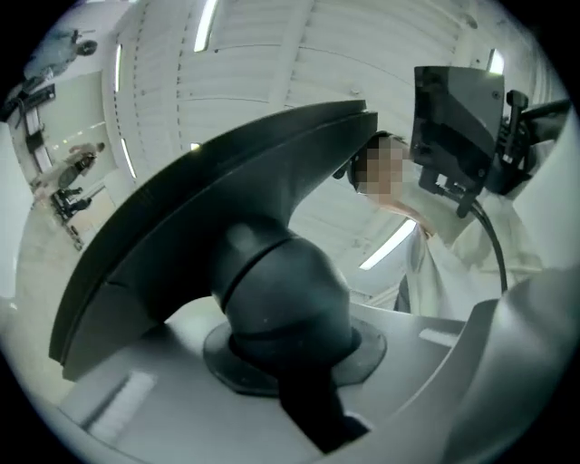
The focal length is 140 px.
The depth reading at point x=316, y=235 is 2.5 m.
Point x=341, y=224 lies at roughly 2.1 m from the camera.
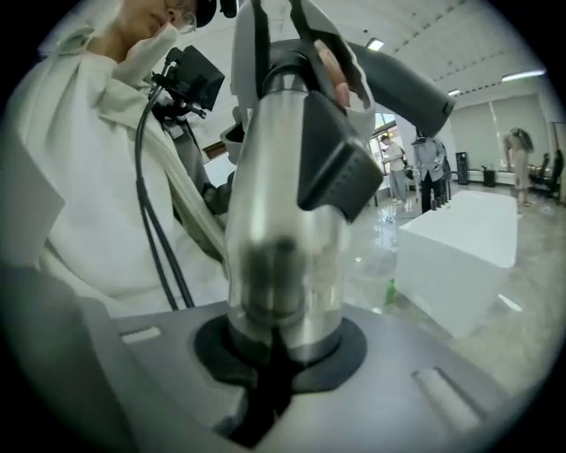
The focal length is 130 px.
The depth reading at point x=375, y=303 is 0.9 m.
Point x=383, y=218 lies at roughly 2.3 m from the camera.
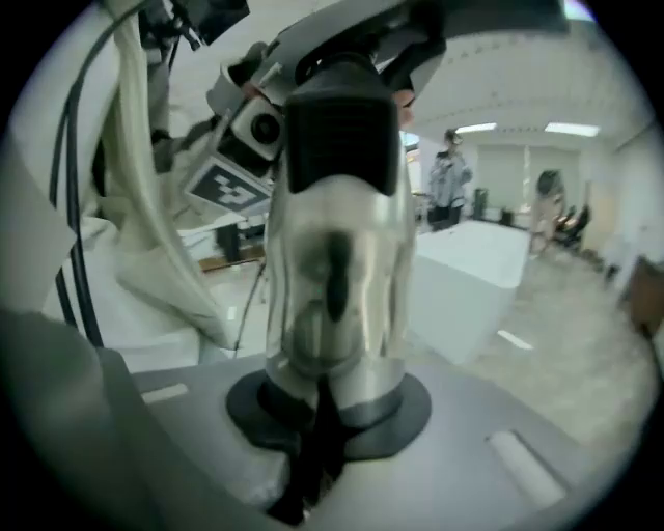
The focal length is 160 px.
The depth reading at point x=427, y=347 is 0.8 m.
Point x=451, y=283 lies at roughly 0.7 m from the camera.
